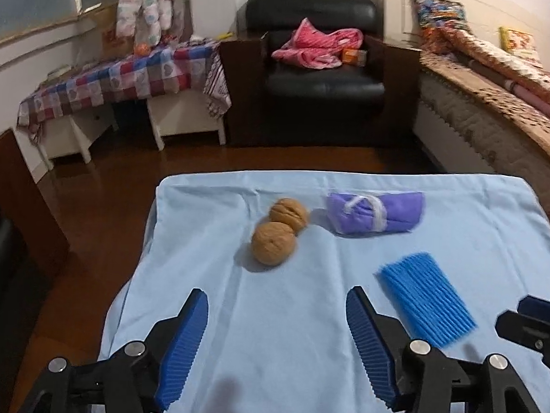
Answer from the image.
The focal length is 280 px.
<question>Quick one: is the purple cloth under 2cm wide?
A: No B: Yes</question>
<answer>A: No</answer>
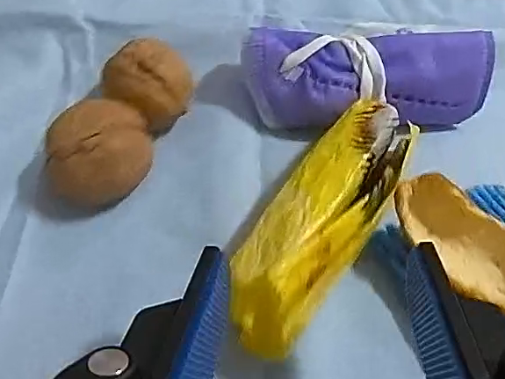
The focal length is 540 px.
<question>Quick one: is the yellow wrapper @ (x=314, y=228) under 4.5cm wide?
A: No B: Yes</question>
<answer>B: Yes</answer>
